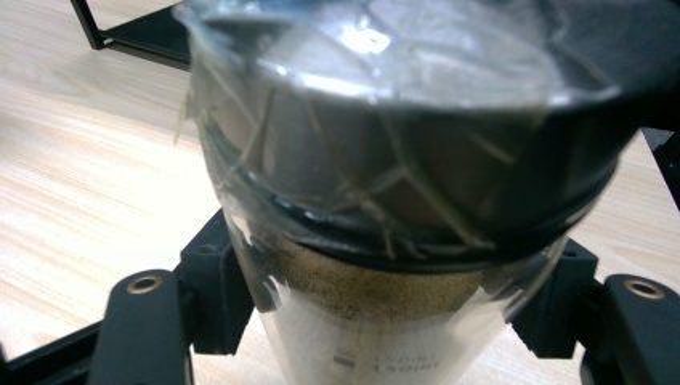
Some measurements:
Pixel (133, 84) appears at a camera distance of 32.6 centimetres.
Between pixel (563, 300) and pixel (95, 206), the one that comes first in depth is pixel (563, 300).
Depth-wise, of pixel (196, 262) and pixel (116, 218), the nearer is pixel (196, 262).
